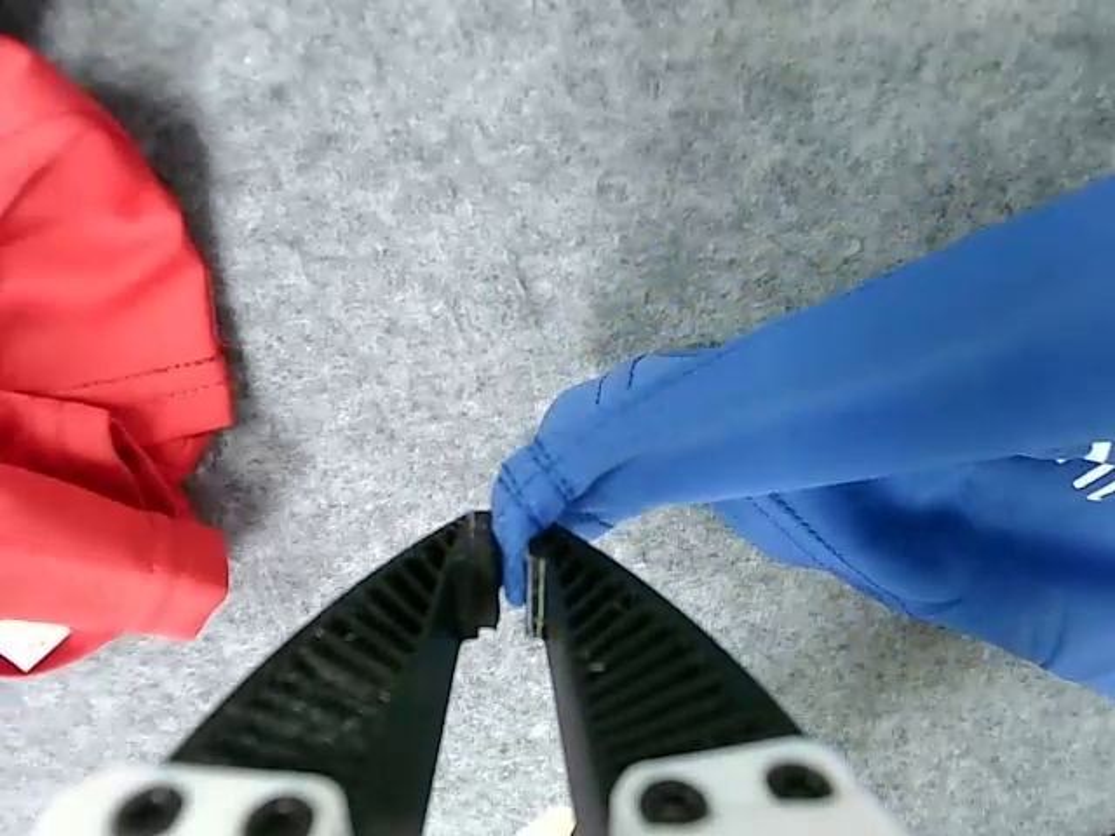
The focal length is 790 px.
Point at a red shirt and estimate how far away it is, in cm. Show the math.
Location: (96, 401)
Edge pixels: (117, 124), (117, 636)
Size in the image = 636 - 124 = 512 px
Physical size ≈ 11.9 cm
Depth = focal length · physical size / size in the image = 790 · 11.9 / 512 = 18.4 cm
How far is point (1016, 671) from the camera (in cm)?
24.2
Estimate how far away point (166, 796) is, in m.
0.073
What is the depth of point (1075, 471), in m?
0.195
